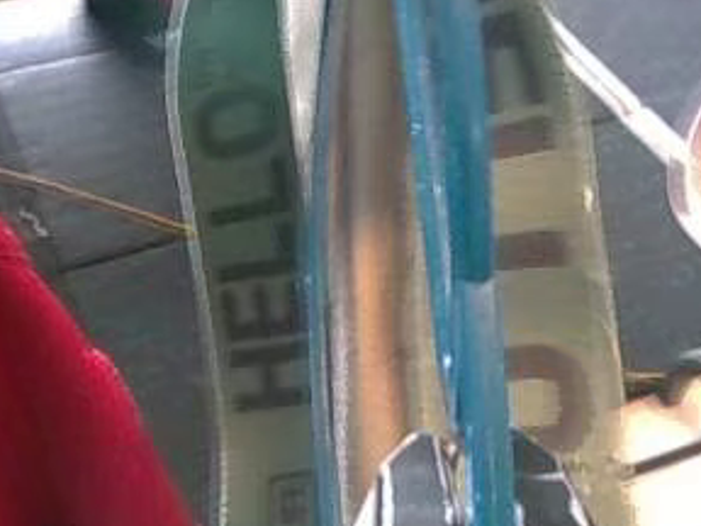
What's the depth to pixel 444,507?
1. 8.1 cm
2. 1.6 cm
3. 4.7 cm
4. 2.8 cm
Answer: 1.
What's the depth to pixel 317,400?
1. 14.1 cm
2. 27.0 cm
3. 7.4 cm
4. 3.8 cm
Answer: 1.
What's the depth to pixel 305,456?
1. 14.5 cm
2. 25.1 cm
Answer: 1.
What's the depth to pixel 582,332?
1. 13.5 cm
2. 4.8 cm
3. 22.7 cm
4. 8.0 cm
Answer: 1.
